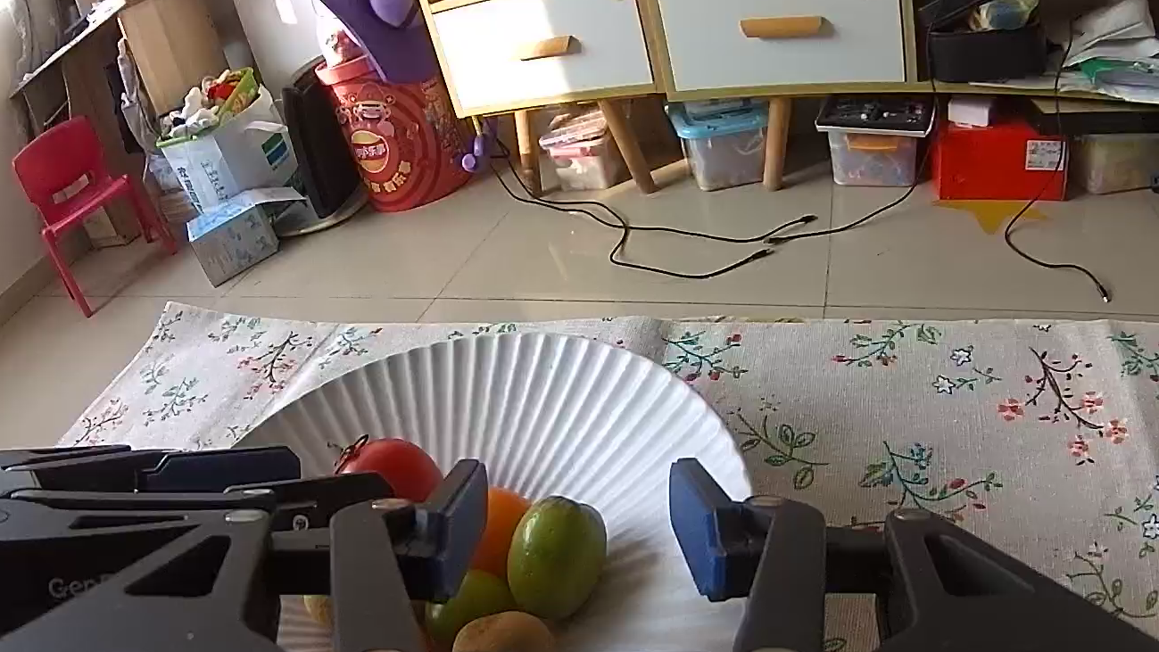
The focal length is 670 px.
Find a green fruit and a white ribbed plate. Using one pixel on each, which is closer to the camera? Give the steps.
Green fruit: pixel (560, 540), depth ≈ 17.1 cm
White ribbed plate: pixel (584, 420), depth ≈ 22.7 cm
Comparison: 17.1 < 22.7
Closer to the camera: green fruit
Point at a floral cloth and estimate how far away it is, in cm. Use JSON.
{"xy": [1125, 456], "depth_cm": 17.0}
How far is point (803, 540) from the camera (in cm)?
8.4
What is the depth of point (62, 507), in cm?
11.5
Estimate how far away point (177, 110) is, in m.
1.37
